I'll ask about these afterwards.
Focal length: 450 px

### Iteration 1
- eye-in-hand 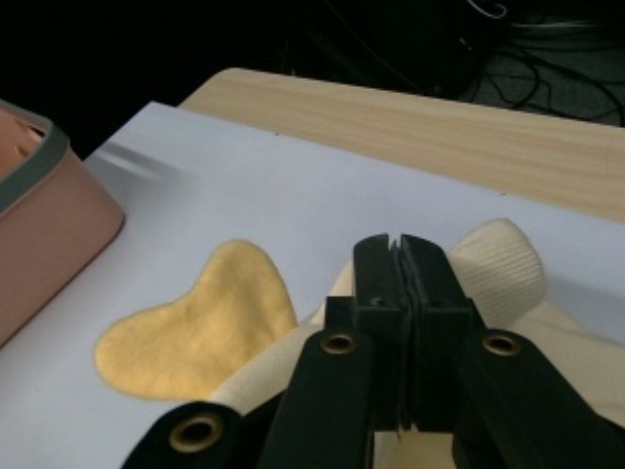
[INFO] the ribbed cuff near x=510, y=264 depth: 5.6 inches
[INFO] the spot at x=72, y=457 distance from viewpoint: 10.1 inches

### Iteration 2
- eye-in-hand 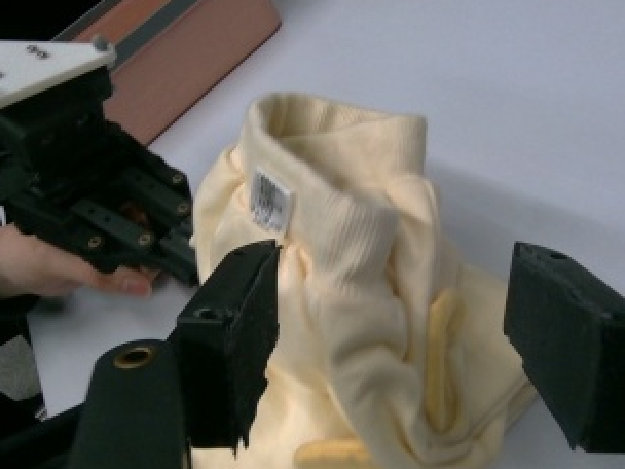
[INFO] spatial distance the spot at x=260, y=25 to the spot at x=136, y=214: 12.4 inches
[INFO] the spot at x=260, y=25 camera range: 18.9 inches
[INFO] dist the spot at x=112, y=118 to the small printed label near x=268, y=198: 13.8 inches

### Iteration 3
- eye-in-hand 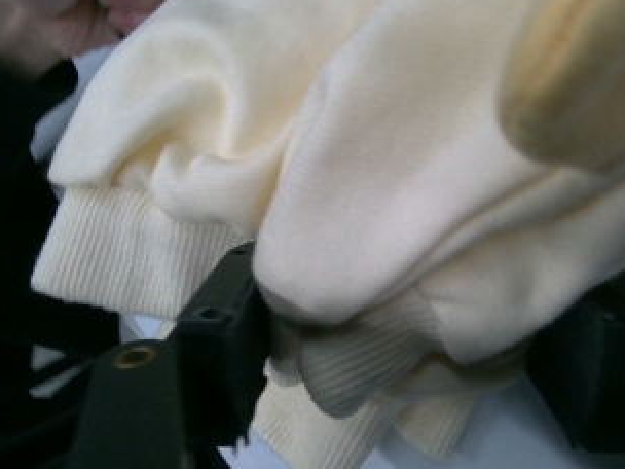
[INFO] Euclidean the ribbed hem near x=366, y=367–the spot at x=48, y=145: 14.3 inches
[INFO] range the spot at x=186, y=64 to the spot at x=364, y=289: 2.6 inches
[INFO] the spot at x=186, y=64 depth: 3.9 inches
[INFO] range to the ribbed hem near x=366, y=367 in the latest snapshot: 3.1 inches
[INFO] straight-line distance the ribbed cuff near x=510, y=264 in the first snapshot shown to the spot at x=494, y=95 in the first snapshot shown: 53.6 inches

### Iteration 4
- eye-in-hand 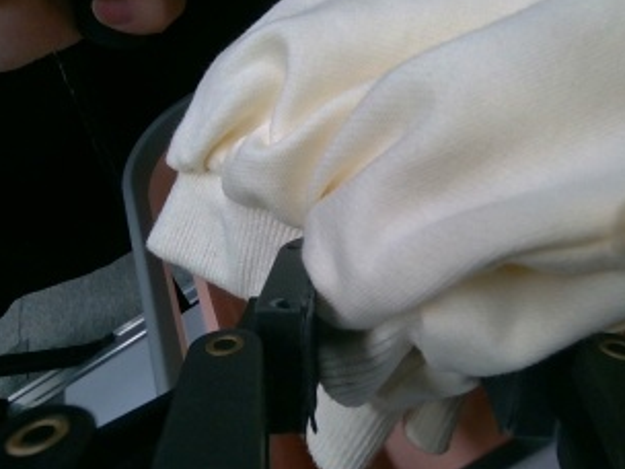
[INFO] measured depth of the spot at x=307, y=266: 3.6 inches
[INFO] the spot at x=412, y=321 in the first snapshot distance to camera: 3.1 inches
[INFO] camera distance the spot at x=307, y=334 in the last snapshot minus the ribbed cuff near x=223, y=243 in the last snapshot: -2.7 inches
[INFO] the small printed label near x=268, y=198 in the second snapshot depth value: 5.9 inches
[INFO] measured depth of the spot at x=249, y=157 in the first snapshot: 14.8 inches
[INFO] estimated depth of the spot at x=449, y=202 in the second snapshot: 9.7 inches
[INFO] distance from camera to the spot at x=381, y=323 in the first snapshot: 3.1 inches
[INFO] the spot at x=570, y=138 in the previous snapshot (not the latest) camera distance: 2.4 inches
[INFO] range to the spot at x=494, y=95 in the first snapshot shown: 52.4 inches
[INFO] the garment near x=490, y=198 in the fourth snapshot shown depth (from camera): 2.6 inches
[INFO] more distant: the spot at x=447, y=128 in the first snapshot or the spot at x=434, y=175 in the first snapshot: the spot at x=447, y=128 in the first snapshot
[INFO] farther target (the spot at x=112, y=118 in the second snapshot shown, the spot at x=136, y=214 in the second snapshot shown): the spot at x=112, y=118 in the second snapshot shown
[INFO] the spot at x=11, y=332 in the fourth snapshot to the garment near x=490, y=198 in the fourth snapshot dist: 64.5 inches
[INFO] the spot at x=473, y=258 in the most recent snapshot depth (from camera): 2.6 inches
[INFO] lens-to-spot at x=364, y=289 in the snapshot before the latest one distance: 2.8 inches
